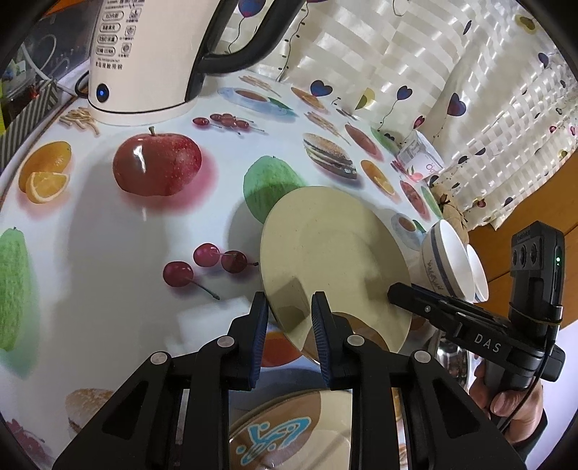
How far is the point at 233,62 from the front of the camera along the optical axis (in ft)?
0.499

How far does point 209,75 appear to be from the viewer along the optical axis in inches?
10.47

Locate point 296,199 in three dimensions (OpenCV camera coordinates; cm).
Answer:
(0.7, -3.2, 16.6)

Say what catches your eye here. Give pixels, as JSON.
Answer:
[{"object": "kettle", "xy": [145, 54]}]

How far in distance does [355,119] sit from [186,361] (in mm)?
547

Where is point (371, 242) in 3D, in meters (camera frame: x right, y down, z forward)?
(0.079, 0.000, 0.198)

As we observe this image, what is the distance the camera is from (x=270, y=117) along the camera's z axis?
10.80 inches

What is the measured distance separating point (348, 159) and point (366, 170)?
38mm

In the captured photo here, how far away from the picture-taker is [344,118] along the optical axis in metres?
0.414

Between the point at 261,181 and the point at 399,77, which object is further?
the point at 399,77

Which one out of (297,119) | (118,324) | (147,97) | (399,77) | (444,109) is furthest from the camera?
(444,109)

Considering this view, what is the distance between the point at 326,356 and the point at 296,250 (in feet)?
0.272

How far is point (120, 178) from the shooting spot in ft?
0.447

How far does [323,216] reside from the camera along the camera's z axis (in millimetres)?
176

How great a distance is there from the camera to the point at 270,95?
1.022ft

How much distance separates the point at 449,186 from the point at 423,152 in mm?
557

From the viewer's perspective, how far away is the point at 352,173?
0.994 feet

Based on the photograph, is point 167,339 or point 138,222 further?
point 138,222
